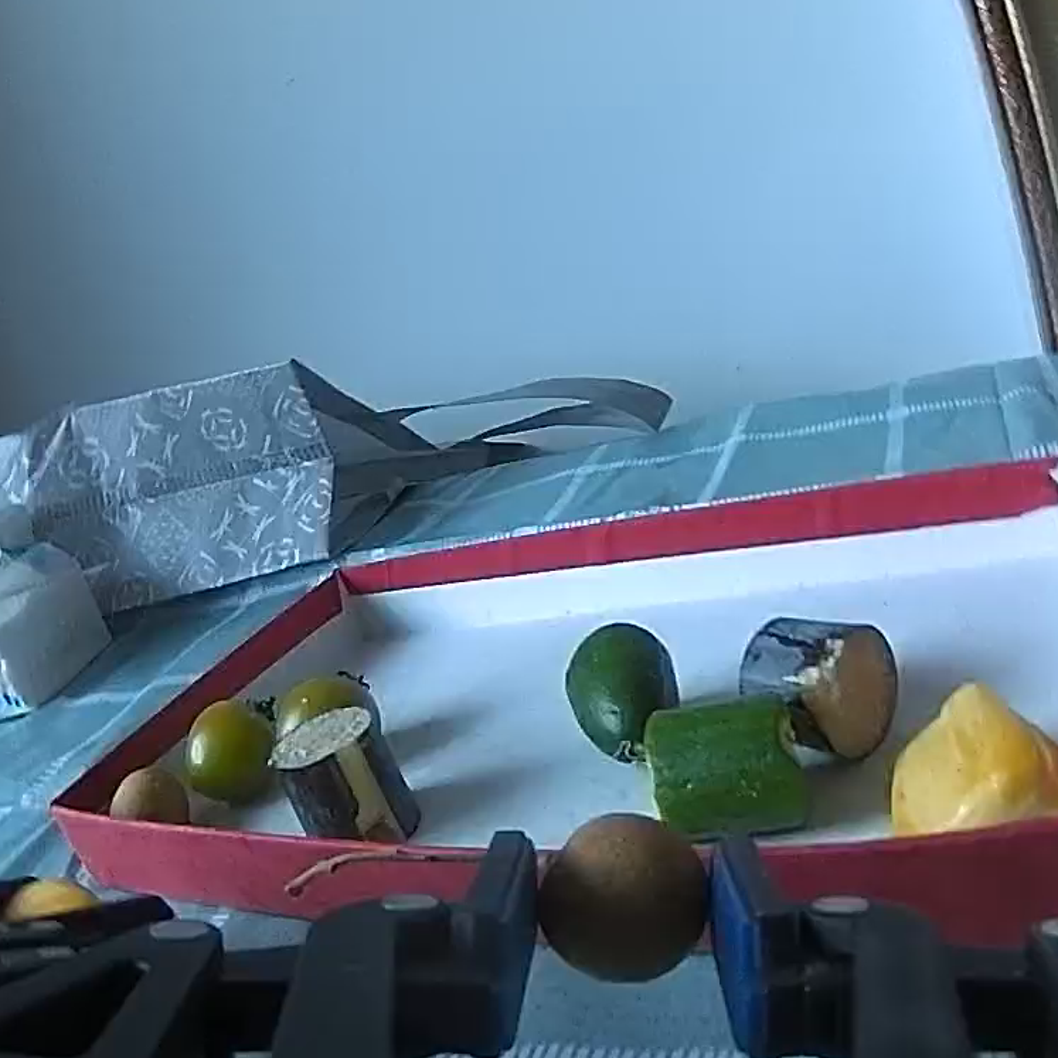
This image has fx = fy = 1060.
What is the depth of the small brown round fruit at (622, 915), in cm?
13.3
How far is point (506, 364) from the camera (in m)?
0.83
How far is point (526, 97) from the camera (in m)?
0.73
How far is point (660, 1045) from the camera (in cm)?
20.1
